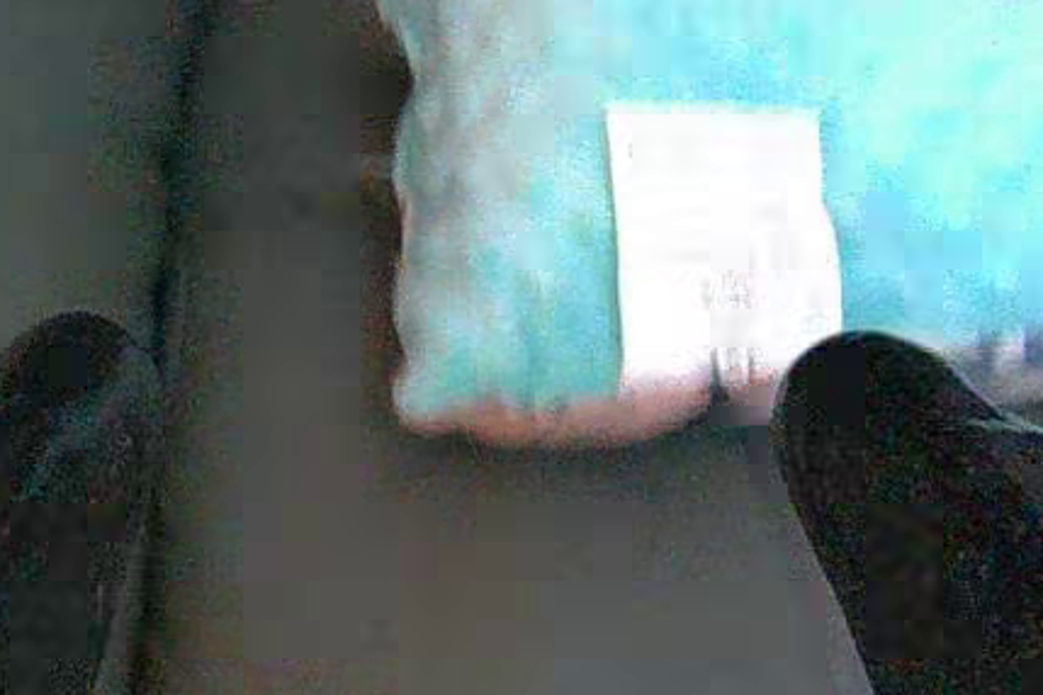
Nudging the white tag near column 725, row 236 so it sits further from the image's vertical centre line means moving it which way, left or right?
right
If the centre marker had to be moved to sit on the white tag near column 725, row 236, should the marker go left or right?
right
